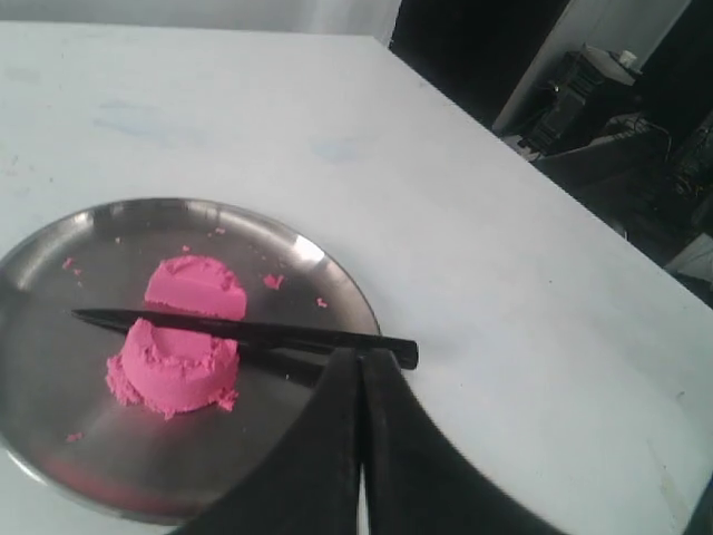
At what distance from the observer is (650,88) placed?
3.585 meters

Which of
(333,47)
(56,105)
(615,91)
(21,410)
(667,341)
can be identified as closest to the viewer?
(21,410)

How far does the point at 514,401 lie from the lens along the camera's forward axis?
16.88 inches

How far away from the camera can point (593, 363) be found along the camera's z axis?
1.648ft

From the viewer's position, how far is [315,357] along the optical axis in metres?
0.386

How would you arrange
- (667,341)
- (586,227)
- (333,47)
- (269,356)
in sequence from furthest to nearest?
(333,47)
(586,227)
(667,341)
(269,356)

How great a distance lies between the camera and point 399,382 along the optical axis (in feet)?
0.323

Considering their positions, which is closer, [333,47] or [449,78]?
[333,47]

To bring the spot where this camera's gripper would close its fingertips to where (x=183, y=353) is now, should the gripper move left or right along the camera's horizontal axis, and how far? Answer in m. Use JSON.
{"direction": "left", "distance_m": 0.101}

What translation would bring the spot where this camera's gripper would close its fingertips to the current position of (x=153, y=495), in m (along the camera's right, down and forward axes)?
(-0.105, 0.097, 0.163)

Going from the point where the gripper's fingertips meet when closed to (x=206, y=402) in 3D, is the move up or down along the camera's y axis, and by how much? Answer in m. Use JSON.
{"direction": "down", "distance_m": 0.063}

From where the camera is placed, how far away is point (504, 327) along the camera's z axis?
0.495 m

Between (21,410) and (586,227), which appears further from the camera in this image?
(586,227)

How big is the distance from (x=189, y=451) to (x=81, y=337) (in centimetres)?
10.0

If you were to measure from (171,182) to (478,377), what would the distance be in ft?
1.012

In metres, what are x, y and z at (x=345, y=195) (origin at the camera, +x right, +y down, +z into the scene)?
(-0.010, -0.049, 0.565)

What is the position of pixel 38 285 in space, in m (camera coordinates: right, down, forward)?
(-0.202, 0.027, 0.352)

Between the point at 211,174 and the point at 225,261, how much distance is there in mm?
120

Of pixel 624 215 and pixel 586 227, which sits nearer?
pixel 586 227

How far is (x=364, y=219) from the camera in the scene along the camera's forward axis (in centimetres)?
54.5

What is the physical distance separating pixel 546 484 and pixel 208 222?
1.041 feet

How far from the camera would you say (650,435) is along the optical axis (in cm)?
45.6

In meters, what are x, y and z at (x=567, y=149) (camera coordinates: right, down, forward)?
(1.119, -0.491, 2.917)

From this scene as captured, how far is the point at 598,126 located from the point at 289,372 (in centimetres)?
296.2

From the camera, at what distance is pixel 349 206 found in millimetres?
551

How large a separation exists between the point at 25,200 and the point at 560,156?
113.03 inches

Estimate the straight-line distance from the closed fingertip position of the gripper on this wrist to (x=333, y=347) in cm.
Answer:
25.5
